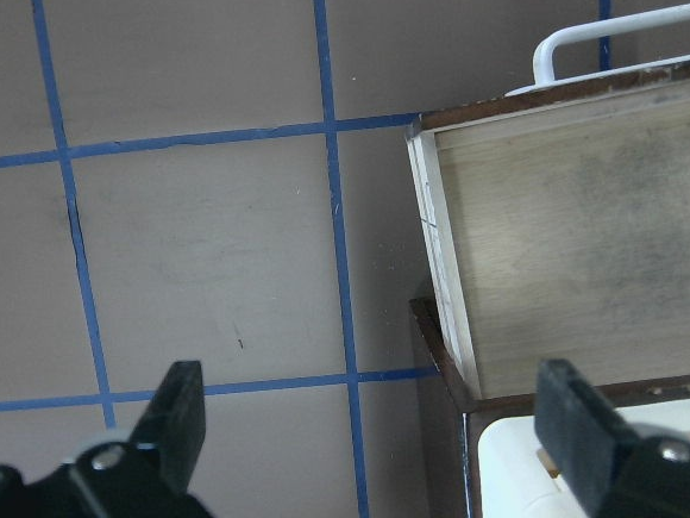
(1) how far sideways is the white handle from the tool tip
Solution: 187 mm to the right
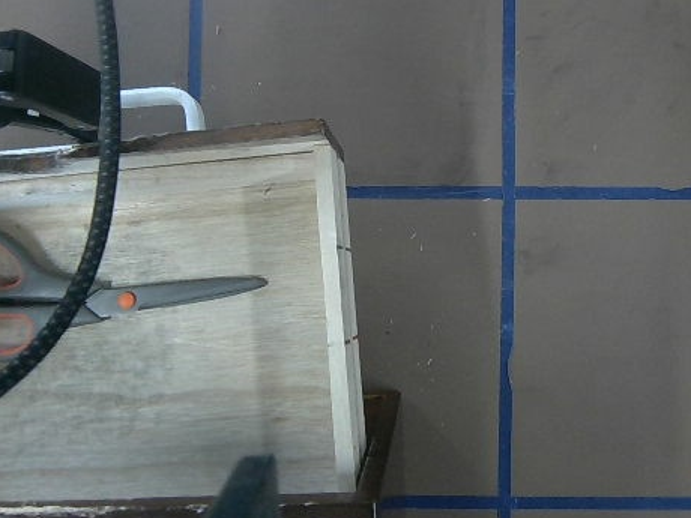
(2) how far sideways is the scissors from the tool tip
Solution: 260 mm to the left
